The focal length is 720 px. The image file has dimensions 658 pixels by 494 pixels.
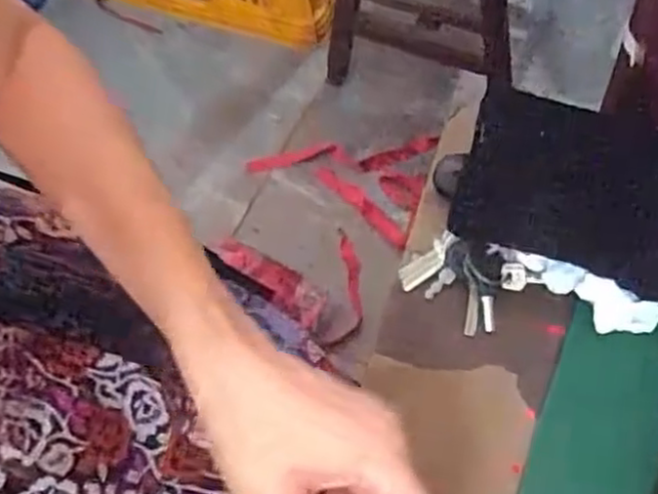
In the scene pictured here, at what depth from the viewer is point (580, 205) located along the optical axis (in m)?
0.42

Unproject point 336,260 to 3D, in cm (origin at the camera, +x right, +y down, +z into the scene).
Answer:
(1.7, 1.9, 99.5)

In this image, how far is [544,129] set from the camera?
0.43m

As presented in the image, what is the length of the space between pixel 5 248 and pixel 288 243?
576 millimetres

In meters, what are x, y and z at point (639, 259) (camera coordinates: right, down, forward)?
(0.185, 0.007, 0.401)

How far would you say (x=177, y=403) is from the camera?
48.6cm

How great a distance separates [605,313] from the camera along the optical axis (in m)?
0.40

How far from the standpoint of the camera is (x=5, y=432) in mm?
407

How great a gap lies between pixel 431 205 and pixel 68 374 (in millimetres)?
233

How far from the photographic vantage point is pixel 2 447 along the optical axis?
405 millimetres

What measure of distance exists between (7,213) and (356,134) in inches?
25.89

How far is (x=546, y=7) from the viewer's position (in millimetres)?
1169

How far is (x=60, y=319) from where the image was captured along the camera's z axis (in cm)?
44.9

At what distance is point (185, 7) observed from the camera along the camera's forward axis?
3.886 feet

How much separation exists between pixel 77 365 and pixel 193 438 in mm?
83

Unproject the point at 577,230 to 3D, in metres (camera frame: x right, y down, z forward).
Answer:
(0.152, -0.010, 0.418)
